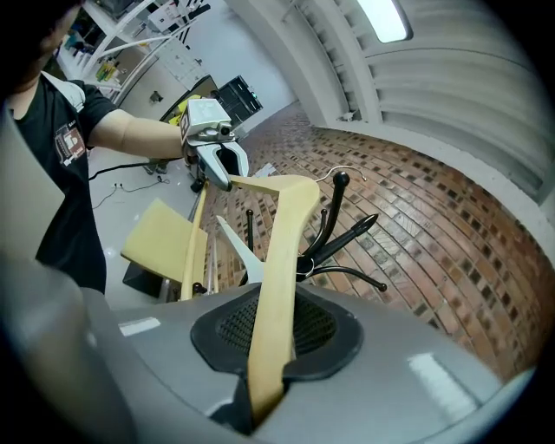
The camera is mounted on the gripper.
Between the black coat rack seen at [347, 236] and the point at [268, 105], how far is it?
(1) 12.41 meters
(2) 6.79 meters
-> 2
Now determine: the black coat rack seen at [347, 236] or the point at [309, 102], which is farther from the camera?
(1) the black coat rack seen at [347, 236]
(2) the point at [309, 102]
-> 2
So how far away from us is the point at [255, 100] in this picture?
(1) 4.54 meters
(2) 8.53 meters
-> 1
How much further from the camera does the point at [268, 105] appear to be than the point at [336, 133]?
(1) 3.61 meters
(2) 1.70 meters
-> 1
What depth would a depth sensor at the camera report for the point at [183, 140]?
(1) 0.30 meters
(2) 0.14 meters
(3) 0.21 meters
-> 3
distance from camera to the point at [195, 209]?
(1) 0.99 meters
(2) 2.14 meters
(3) 1.46 meters
(4) 0.68 meters
-> 2
Find out if the point at [295, 153] is farther than 0.65 meters from the camera
(1) No
(2) Yes
-> 2
